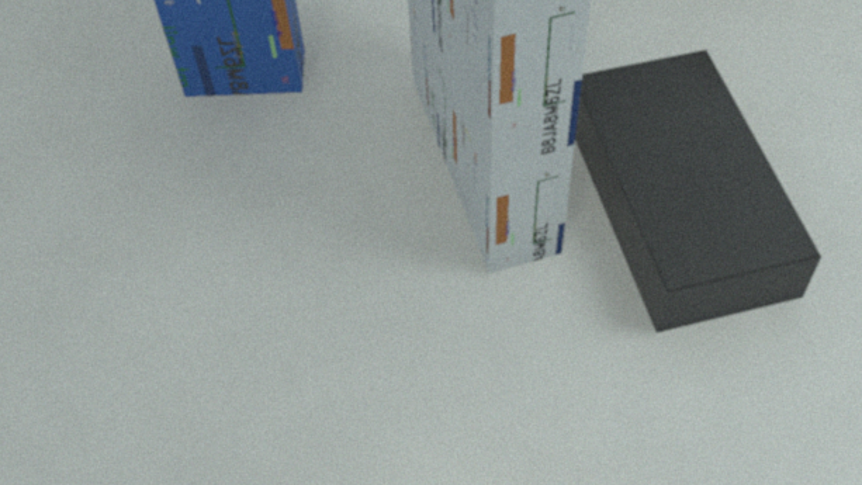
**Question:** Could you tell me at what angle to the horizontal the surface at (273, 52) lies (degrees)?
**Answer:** 90°

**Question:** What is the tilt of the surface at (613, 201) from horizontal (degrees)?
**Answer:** 90°

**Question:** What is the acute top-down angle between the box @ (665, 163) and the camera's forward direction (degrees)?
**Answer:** 11°

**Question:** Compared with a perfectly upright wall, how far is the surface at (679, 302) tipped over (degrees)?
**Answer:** 0°

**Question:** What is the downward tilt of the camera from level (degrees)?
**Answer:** 56°

